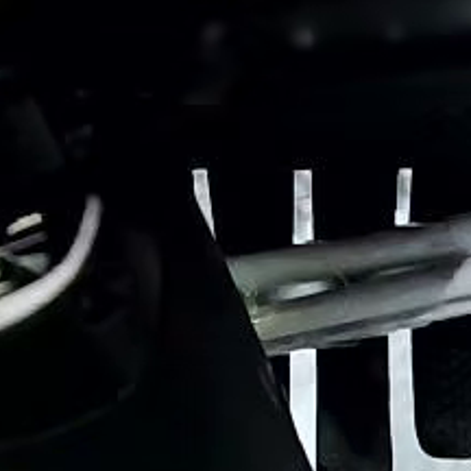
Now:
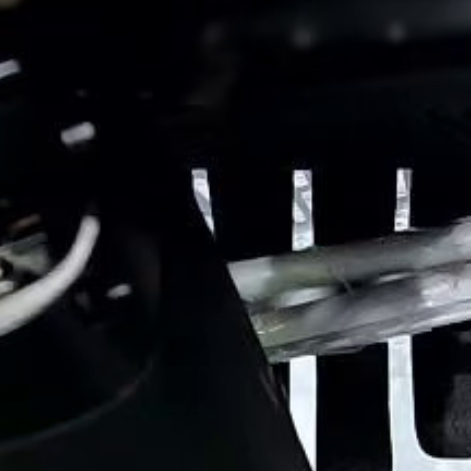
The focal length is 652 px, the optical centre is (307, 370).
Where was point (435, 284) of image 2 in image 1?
moved
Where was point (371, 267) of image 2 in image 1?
moved
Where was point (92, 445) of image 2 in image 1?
on the gripper
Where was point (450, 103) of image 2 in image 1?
on the gripper
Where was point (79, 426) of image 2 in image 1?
on the gripper
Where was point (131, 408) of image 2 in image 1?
on the gripper
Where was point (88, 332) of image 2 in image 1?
on the gripper
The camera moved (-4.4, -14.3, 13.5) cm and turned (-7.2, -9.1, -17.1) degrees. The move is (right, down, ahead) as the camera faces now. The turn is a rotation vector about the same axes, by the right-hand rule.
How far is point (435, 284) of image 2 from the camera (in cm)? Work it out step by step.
In image 1: it moved, so can't triangulate
Depth ~ 9.4 cm
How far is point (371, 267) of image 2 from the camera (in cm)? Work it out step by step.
In image 1: it moved, so can't triangulate
Depth ~ 9.3 cm
